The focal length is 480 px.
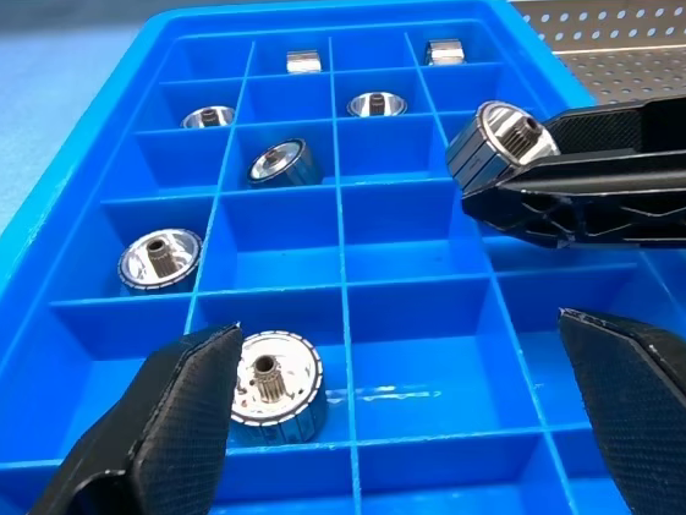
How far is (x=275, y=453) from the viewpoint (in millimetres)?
127

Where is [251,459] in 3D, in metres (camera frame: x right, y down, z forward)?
(-0.025, 0.054, 0.129)

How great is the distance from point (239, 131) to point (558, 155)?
6.20 inches

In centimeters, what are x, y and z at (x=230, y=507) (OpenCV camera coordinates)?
(-3.4, 7.6, 14.6)

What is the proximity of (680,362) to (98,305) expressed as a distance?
16.3 centimetres

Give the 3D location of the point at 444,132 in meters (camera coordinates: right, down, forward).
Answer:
(0.052, -0.063, 0.246)

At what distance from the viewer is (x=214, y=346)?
88mm

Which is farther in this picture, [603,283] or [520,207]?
[603,283]

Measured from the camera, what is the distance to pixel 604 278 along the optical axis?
0.166 metres

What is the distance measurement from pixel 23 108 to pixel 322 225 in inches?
10.97

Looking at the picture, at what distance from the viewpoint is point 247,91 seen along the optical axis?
10.64 inches

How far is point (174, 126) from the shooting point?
282mm

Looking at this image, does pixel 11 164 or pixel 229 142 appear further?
pixel 11 164

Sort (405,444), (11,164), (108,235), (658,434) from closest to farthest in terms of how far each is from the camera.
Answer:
(658,434), (405,444), (108,235), (11,164)

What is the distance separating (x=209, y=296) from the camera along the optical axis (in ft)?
0.543

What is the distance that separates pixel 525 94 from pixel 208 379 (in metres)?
0.223

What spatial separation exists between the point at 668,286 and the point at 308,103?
20.6 centimetres

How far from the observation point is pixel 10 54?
0.421 m

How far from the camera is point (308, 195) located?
0.680 feet

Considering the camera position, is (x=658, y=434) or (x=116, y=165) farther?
(x=116, y=165)

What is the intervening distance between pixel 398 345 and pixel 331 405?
0.035 m

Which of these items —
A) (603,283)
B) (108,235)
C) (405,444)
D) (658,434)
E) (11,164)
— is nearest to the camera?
(658,434)

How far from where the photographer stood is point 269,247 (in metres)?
0.225
